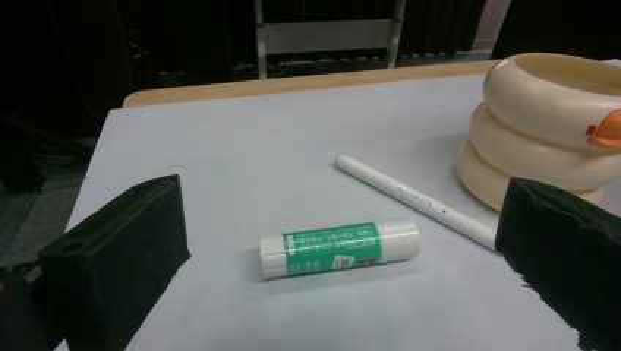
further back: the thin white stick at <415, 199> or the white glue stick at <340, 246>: The thin white stick
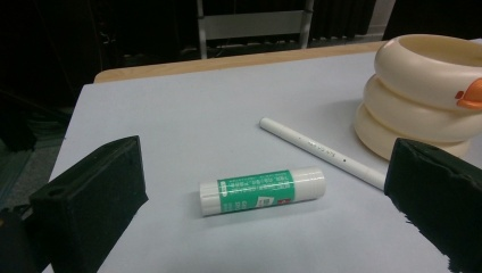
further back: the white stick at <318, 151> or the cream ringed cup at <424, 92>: The white stick
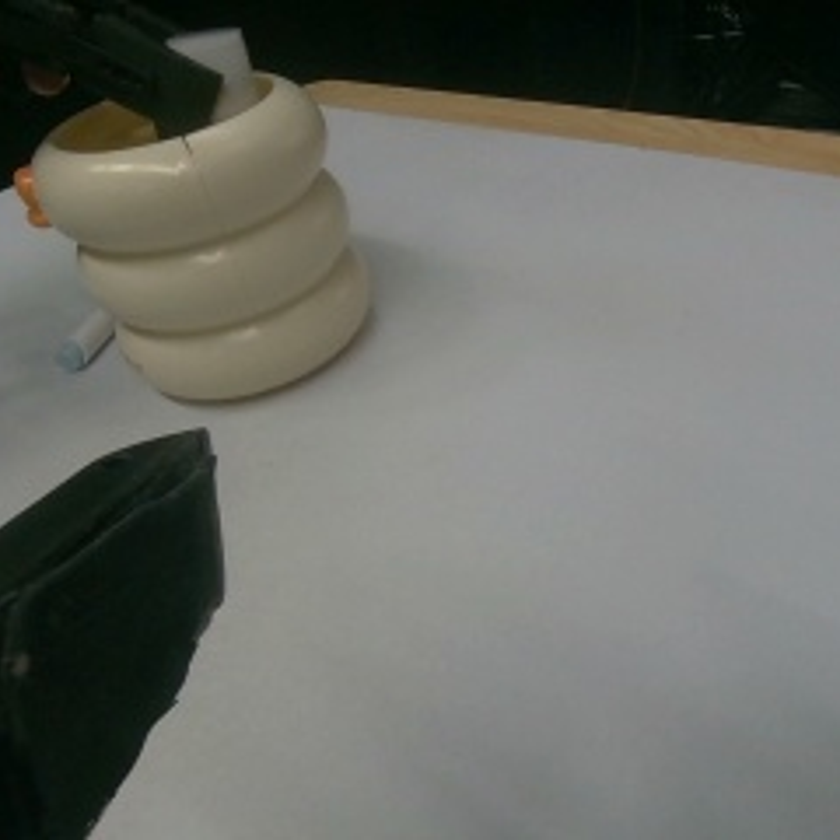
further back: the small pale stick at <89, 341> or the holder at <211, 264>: The small pale stick
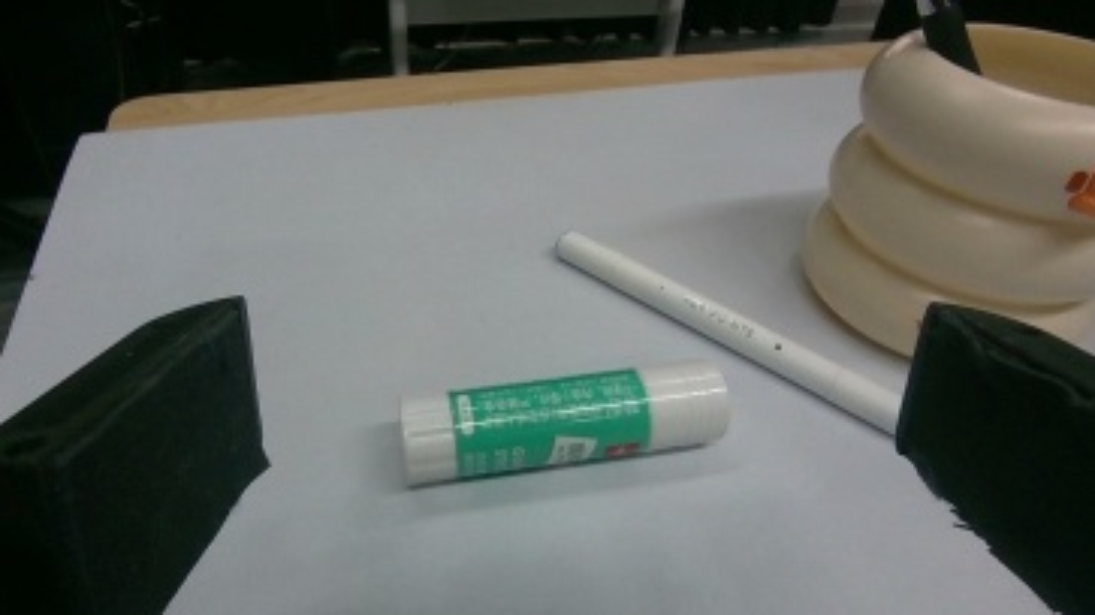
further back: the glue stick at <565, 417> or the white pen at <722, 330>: The white pen
